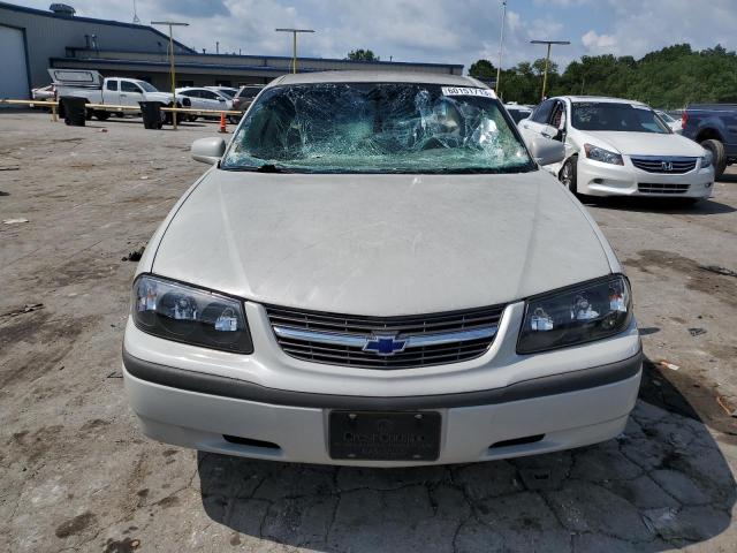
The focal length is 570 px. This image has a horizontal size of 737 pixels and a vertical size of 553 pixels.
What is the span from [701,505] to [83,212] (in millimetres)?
7287

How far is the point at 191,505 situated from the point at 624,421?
5.34 feet

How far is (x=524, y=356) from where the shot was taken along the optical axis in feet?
6.10

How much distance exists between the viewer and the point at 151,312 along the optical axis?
199 centimetres

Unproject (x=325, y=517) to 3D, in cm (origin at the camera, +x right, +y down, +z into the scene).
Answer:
(-16, 89, 212)

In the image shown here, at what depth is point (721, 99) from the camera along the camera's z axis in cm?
3906

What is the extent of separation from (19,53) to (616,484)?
46432 millimetres

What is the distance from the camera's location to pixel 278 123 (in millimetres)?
3301

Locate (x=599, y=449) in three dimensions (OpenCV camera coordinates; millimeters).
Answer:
(1024, 769, 2535)

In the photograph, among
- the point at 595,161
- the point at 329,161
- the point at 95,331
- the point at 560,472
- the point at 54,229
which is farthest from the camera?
the point at 595,161

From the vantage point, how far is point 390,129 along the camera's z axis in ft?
10.7

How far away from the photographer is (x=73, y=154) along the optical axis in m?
13.0

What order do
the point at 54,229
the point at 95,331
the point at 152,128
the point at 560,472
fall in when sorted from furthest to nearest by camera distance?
the point at 152,128 → the point at 54,229 → the point at 95,331 → the point at 560,472

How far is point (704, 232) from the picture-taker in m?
6.85

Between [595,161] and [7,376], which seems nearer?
[7,376]

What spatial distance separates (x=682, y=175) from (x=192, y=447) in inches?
304

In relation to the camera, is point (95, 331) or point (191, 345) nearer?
point (191, 345)

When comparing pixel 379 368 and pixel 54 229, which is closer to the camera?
pixel 379 368

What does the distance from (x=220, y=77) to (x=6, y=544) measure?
163ft

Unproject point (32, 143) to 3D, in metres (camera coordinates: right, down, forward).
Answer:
(-8.73, -3.46, 14.88)

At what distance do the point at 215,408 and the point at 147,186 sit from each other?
8294 millimetres

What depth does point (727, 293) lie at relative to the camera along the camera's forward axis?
15.4ft

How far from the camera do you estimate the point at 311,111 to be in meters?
3.37
